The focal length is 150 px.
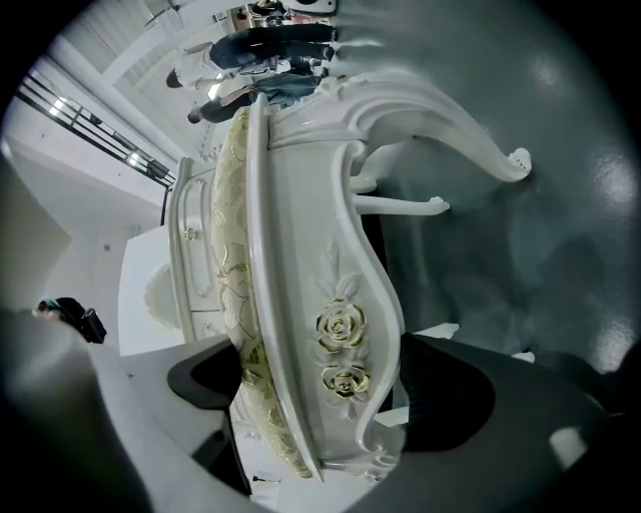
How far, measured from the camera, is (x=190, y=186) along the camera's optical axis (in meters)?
0.325

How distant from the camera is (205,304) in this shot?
1.107 feet

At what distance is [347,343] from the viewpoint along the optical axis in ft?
0.259

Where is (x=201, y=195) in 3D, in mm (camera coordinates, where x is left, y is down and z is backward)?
(319, -171, -324)

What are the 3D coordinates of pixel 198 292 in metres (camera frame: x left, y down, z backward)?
(0.330, 0.087, -0.337)

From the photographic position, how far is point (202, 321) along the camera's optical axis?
334 mm

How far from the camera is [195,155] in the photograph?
1.135 feet

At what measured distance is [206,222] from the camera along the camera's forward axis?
1.074 ft

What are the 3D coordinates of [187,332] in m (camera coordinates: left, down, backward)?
(0.380, 0.205, -0.322)

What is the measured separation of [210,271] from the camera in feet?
1.099

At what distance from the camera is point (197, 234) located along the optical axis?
0.328 meters

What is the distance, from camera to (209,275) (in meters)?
0.336
